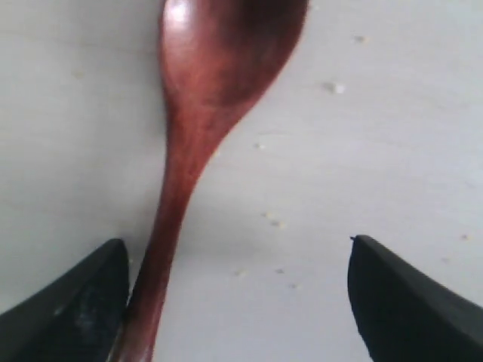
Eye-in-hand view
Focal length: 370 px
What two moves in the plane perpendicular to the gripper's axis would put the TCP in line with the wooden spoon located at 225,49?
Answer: 0.1 inches left / 2.6 inches up
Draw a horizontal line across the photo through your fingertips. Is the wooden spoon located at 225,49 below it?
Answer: no
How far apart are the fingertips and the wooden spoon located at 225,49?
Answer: 2.7 inches
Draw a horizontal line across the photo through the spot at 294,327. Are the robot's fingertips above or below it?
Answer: above
